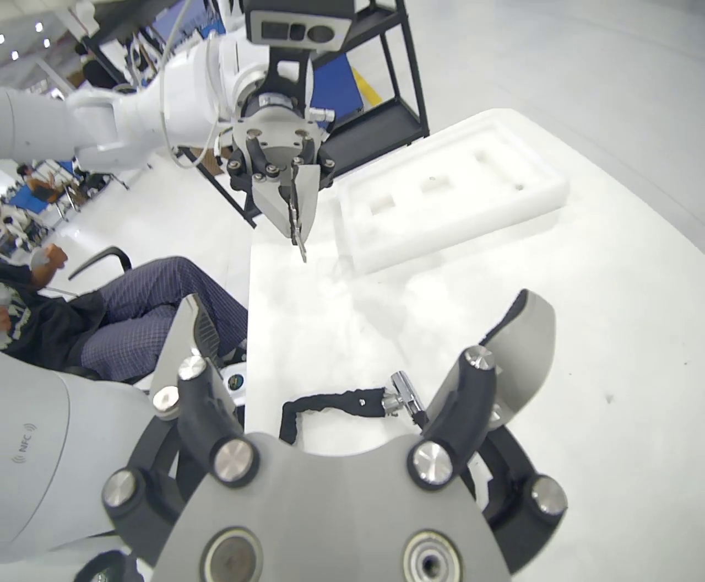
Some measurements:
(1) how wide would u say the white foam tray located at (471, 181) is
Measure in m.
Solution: 0.302 m
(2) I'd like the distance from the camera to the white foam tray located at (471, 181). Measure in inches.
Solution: 15.3 in
